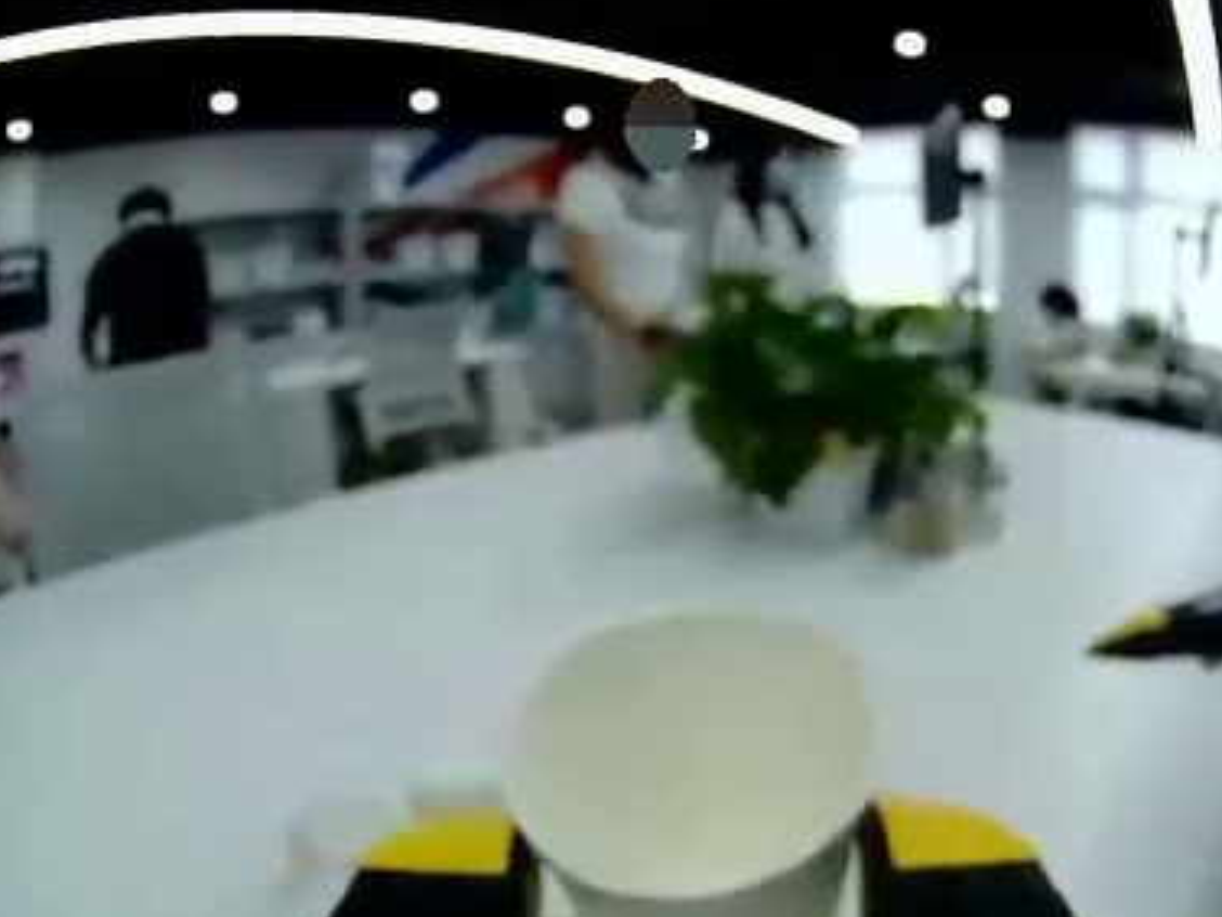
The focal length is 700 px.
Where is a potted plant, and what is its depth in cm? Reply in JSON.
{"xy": [817, 398], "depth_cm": 69.9}
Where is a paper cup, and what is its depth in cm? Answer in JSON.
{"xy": [687, 899], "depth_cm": 8.1}
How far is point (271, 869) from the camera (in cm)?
31.4
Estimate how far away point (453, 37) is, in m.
3.02
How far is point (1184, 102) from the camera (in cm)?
336.9
